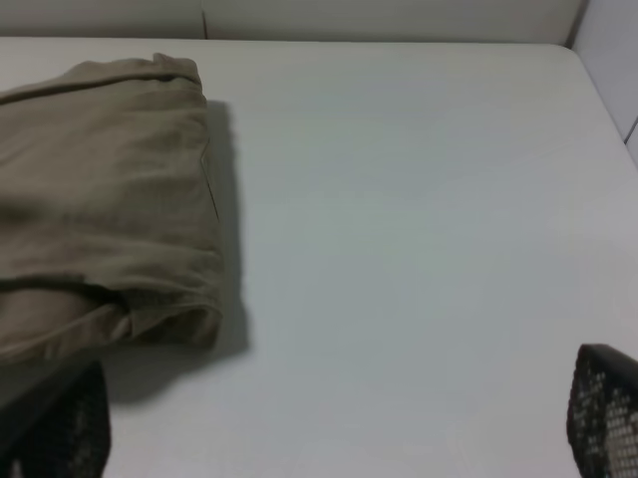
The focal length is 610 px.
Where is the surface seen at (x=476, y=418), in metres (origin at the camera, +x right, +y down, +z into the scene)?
(0.102, 0.119, 0.404)

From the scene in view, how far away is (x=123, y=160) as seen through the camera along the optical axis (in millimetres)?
460

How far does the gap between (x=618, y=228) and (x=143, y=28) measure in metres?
0.508

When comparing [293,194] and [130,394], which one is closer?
[130,394]

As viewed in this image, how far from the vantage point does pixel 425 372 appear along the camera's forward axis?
42.4cm

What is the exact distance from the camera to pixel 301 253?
486 mm

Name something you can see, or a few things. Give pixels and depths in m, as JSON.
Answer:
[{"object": "jeans", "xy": [101, 199], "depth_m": 0.426}]

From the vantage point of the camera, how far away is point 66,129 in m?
0.487

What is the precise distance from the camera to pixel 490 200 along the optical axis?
535 mm

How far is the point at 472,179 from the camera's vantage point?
550 mm

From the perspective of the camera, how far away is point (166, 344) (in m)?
0.427

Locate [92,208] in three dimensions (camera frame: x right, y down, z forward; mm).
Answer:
(-156, -21, 417)

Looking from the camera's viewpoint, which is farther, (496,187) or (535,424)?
(496,187)

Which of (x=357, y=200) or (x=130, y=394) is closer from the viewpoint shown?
(x=130, y=394)

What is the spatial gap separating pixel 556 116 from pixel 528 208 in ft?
0.461

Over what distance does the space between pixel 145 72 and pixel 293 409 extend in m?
0.324

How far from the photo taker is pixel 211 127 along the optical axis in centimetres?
57.7

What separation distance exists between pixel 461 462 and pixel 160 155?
309 millimetres
